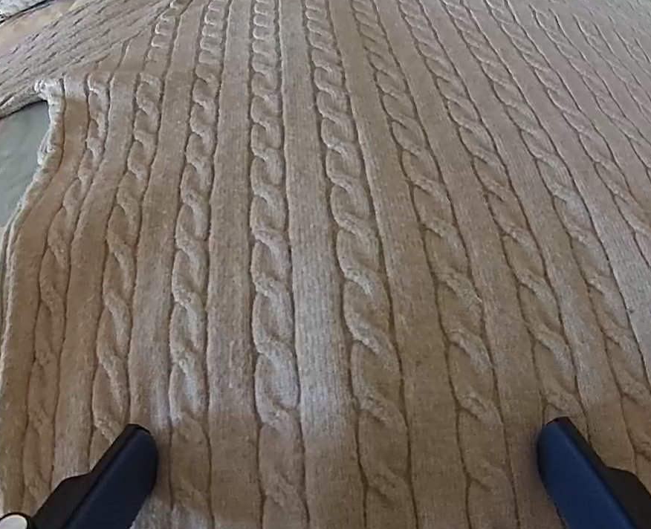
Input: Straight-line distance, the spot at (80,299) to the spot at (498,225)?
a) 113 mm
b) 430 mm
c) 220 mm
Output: a
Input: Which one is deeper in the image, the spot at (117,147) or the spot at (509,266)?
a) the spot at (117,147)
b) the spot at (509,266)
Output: a
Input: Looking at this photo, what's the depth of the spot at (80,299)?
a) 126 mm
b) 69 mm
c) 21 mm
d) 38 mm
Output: a
